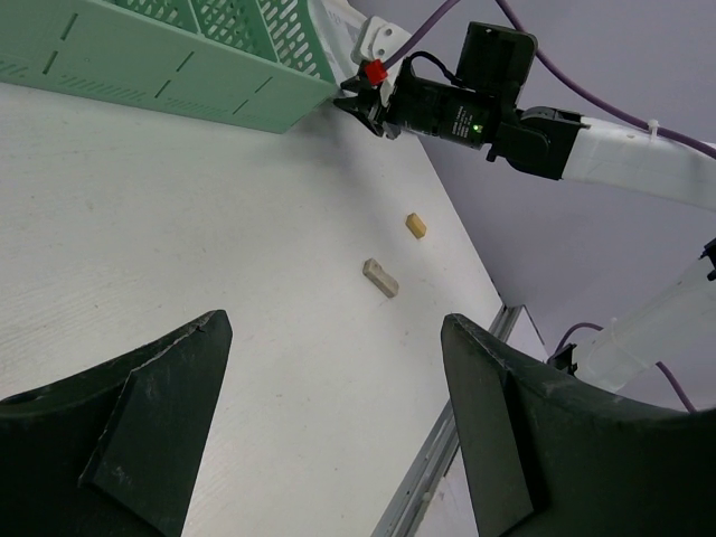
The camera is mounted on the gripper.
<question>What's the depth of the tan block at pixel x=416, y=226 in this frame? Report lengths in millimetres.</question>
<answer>Roughly 641 millimetres from the viewpoint.</answer>
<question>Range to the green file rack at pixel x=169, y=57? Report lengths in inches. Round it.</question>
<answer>Maybe 13 inches.</answer>
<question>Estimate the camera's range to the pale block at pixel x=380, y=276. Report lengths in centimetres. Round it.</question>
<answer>Roughly 53 centimetres.</answer>
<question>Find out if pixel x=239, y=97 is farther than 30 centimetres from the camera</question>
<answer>Yes</answer>
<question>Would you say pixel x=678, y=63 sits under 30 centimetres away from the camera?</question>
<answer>No</answer>
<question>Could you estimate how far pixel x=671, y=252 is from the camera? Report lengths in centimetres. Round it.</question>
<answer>Its depth is about 72 centimetres.</answer>
